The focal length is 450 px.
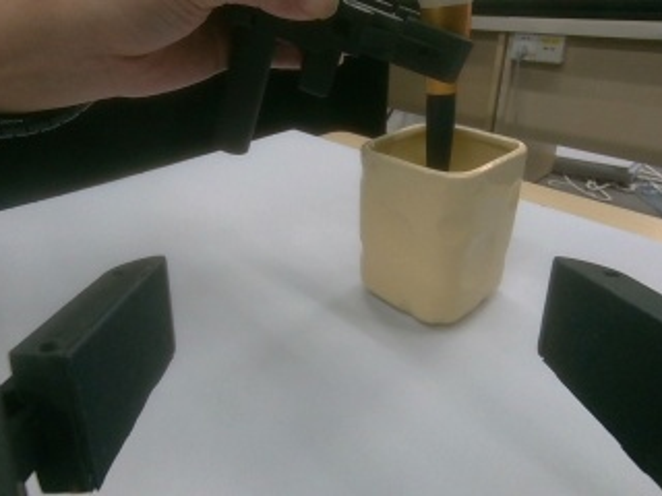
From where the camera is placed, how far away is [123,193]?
0.502 meters

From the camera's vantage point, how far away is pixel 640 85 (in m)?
1.359

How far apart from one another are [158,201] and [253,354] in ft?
0.889

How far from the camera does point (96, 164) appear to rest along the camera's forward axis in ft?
2.332

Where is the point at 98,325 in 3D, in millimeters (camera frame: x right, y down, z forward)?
(-35, 12, 66)

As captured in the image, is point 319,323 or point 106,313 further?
point 319,323

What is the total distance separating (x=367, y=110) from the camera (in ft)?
4.580

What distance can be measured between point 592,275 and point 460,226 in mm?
173

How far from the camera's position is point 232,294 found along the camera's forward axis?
336 mm

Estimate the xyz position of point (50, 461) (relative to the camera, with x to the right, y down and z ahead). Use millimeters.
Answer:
(-41, 31, 63)

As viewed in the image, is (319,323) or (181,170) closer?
(319,323)

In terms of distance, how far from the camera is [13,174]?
2.115ft

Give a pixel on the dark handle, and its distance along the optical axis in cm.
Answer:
[439,129], 27.3 cm

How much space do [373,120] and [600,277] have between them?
1.416m

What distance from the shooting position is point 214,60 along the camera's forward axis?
0.250 meters

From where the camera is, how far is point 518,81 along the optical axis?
5.218ft

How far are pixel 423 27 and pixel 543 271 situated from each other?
21.4 cm

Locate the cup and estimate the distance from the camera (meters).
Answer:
[439, 220], 0.255 meters

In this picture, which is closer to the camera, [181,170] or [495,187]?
[495,187]
